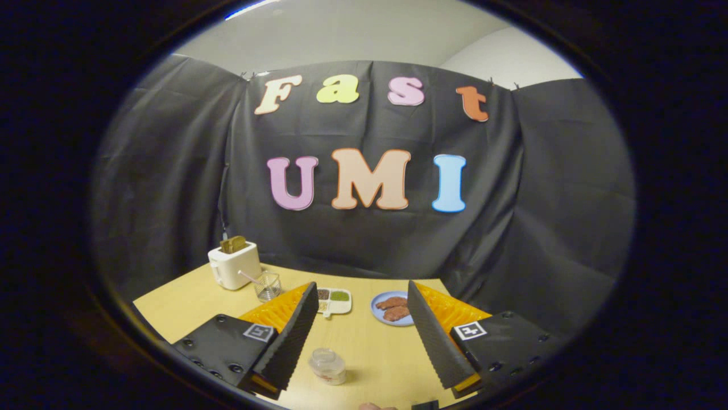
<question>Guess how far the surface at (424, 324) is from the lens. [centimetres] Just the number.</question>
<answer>9.5</answer>
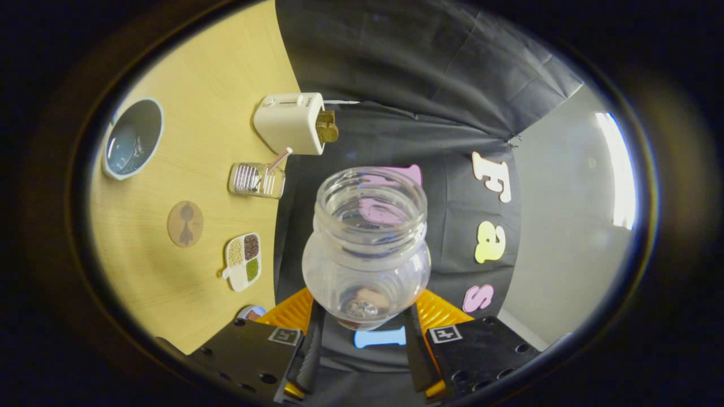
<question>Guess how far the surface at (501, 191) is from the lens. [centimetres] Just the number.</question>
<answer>86.0</answer>
